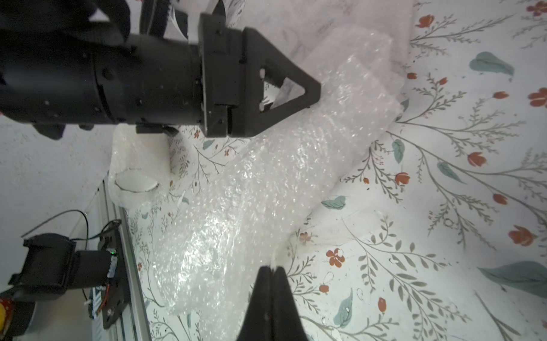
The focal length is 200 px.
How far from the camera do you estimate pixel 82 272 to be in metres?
0.357

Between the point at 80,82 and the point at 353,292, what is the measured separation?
9.51 inches

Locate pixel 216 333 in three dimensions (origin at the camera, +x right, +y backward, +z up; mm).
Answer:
(-52, -188, -139)

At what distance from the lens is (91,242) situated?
0.512m

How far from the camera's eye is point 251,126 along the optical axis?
0.136 m

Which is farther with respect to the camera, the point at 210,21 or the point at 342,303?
the point at 342,303

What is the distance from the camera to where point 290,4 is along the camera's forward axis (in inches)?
14.40

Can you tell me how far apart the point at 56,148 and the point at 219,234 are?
25.00 inches

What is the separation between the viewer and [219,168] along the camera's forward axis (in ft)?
1.108

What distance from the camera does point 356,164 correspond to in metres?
0.216

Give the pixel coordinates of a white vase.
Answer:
(135, 183)

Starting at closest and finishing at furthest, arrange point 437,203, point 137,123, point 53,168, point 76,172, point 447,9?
point 137,123, point 437,203, point 447,9, point 53,168, point 76,172

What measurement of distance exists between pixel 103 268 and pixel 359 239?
46.0cm

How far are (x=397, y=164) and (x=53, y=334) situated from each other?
31.93 inches

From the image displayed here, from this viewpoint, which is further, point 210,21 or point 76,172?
point 76,172

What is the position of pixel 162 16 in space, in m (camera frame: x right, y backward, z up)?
(-0.072, -0.127, 0.093)

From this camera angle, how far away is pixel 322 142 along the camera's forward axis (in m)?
0.179

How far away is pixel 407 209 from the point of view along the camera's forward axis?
18.1cm
